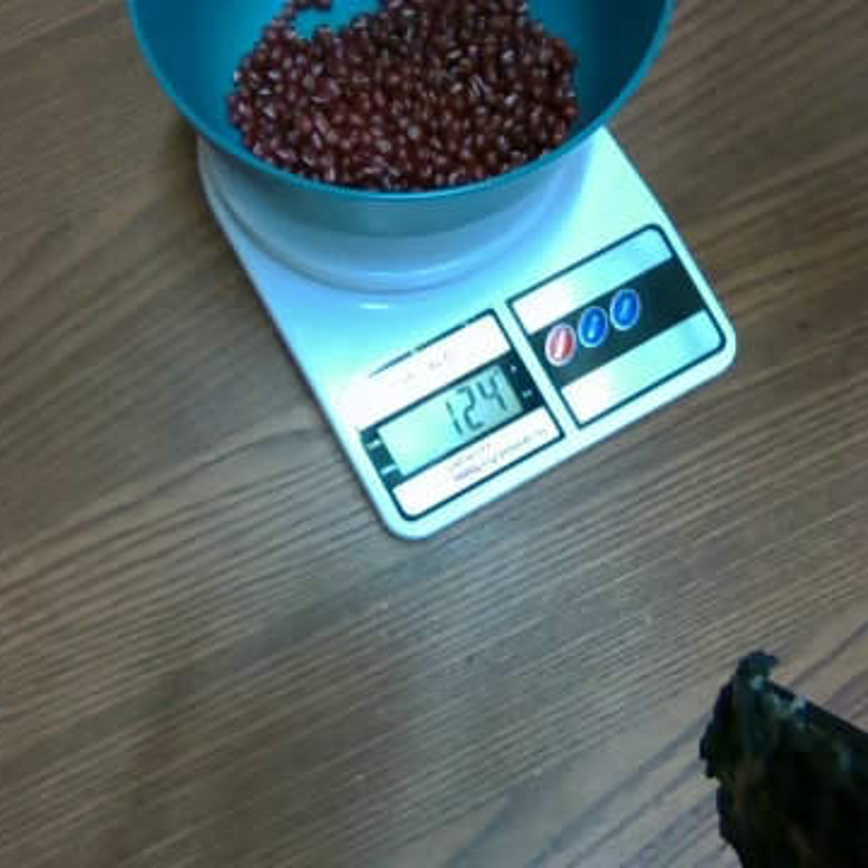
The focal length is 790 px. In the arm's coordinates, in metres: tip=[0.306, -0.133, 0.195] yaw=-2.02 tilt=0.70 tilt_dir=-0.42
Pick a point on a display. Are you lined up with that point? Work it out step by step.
Display: at (468, 403)
Where the gripper would land if lowered vertically: (363, 656)
Offset right in the image: about 0.039 m
Offset up in the image: about 0.092 m
Image right, in the arm's axes = (cos(yaw), sin(yaw)) = (cos(-2.02), sin(-2.02)) = (-0.434, -0.901)
Image up, in the arm's axes = (-sin(yaw), cos(yaw)) = (0.901, -0.434)
Move = offset right * image right + offset up * image up = 0.039 * (-0.434, -0.901) + 0.092 * (0.901, -0.434) = (0.066, -0.075) m
Goal = tip + move = (0.306, -0.133) + (0.066, -0.075) = (0.372, -0.208) m
Length of the move = sqrt(0.066^2 + (-0.075)^2) = 0.100 m
Lined up (within 0.02 m)? 0.100 >= 0.02, so no
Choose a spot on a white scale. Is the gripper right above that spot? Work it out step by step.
White scale: at (546, 362)
Where the gripper would land if lowered vertically: (363, 656)
Offset right in the image: about 0.068 m
Offset up in the image: about 0.107 m
Image right, in the arm's axes = (cos(yaw), sin(yaw)) = (cos(-2.02), sin(-2.02)) = (-0.434, -0.901)
Image up, in the arm's axes = (-sin(yaw), cos(yaw)) = (0.901, -0.434)
Move = offset right * image right + offset up * image up = 0.068 * (-0.434, -0.901) + 0.107 * (0.901, -0.434) = (0.067, -0.108) m
Goal = tip + move = (0.306, -0.133) + (0.067, -0.108) = (0.373, -0.241) m
Length of the move = sqrt(0.067^2 + (-0.108)^2) = 0.127 m
Lined up (within 0.02 m)? 0.127 >= 0.02, so no
